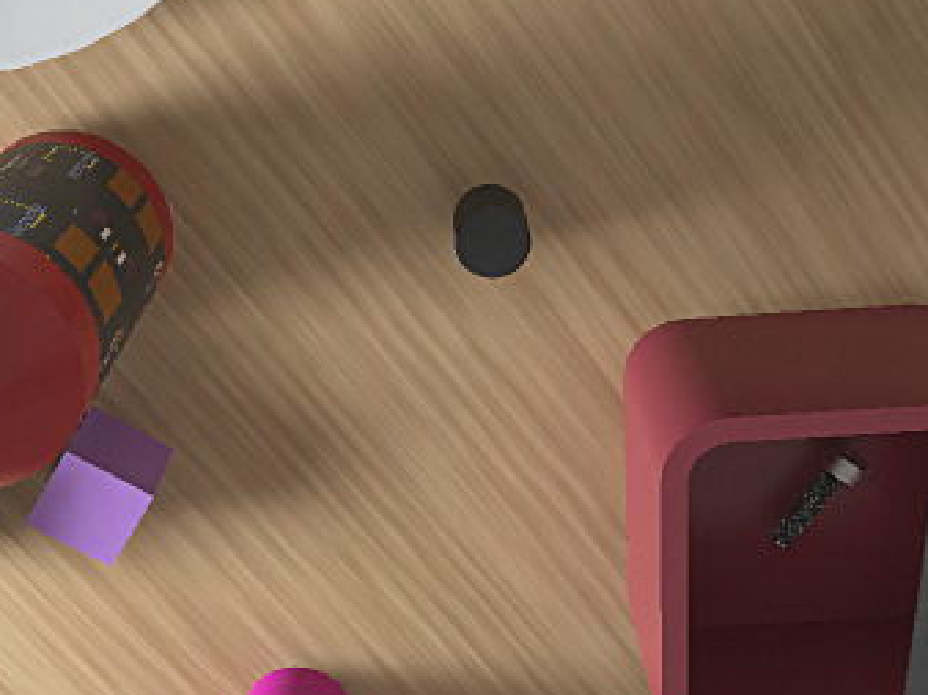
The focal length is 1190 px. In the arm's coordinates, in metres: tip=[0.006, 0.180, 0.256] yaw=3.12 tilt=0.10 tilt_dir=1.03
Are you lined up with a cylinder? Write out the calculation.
Cylinder: at (490, 232)
Where the gripper would land: (383, 22)
Offset right in the image ~ 0.034 m
Offset up in the image ~ -0.058 m
Image right, in the arm's axes = (cos(yaw), sin(yaw)) = (cos(3.12), sin(3.12)) = (-1.000, 0.022)
Image up, in the arm's axes = (-sin(yaw), cos(yaw)) = (-0.022, -1.000)
Move = offset right * image right + offset up * image up = 0.034 * (-1.000, 0.022) + (-0.058) * (-0.022, -1.000) = (-0.033, 0.059) m
New position = tip + move = (0.006, 0.180) + (-0.033, 0.059) = (-0.027, 0.239) m
Distance to move = sqrt((-0.033)**2 + 0.059**2) = 0.068 m
Lined up (within 0.02 m)? 0.068 >= 0.02, so no
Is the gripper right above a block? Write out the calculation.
Block: at (100, 487)
Where the gripper would land: (383, 22)
Offset right in the image ~ -0.092 m
Offset up in the image ~ -0.147 m
Image right, in the arm's axes = (cos(yaw), sin(yaw)) = (cos(3.12), sin(3.12)) = (-1.000, 0.022)
Image up, in the arm's axes = (-sin(yaw), cos(yaw)) = (-0.022, -1.000)
Move = offset right * image right + offset up * image up = -0.092 * (-1.000, 0.022) + (-0.147) * (-0.022, -1.000) = (0.095, 0.145) m
New position = tip + move = (0.006, 0.180) + (0.095, 0.145) = (0.101, 0.325) m
Distance to move = sqrt(0.095**2 + 0.145**2) = 0.173 m
Lined up (within 0.02 m)? 0.173 >= 0.02, so no
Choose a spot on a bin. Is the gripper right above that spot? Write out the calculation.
Bin: at (852, 572)
Where the gripper would land: (383, 22)
Offset right in the image ~ 0.169 m
Offset up in the image ~ -0.193 m
Image right, in the arm's axes = (cos(yaw), sin(yaw)) = (cos(3.12), sin(3.12)) = (-1.000, 0.022)
Image up, in the arm's axes = (-sin(yaw), cos(yaw)) = (-0.022, -1.000)
Move = offset right * image right + offset up * image up = 0.169 * (-1.000, 0.022) + (-0.193) * (-0.022, -1.000) = (-0.165, 0.197) m
New position = tip + move = (0.006, 0.180) + (-0.165, 0.197) = (-0.159, 0.377) m
Distance to move = sqrt((-0.165)**2 + 0.197**2) = 0.257 m
Lined up (within 0.02 m)? 0.257 >= 0.02, so no
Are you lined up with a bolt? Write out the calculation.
Bolt: at (822, 490)
Where the gripper would land: (383, 22)
Offset right in the image ~ 0.150 m
Offset up in the image ~ -0.154 m
Image right, in the arm's axes = (cos(yaw), sin(yaw)) = (cos(3.12), sin(3.12)) = (-1.000, 0.022)
Image up, in the arm's axes = (-sin(yaw), cos(yaw)) = (-0.022, -1.000)
Move = offset right * image right + offset up * image up = 0.150 * (-1.000, 0.022) + (-0.154) * (-0.022, -1.000) = (-0.147, 0.157) m
New position = tip + move = (0.006, 0.180) + (-0.147, 0.157) = (-0.141, 0.337) m
Distance to move = sqrt((-0.147)**2 + 0.157**2) = 0.215 m
Lined up (within 0.02 m)? 0.215 >= 0.02, so no
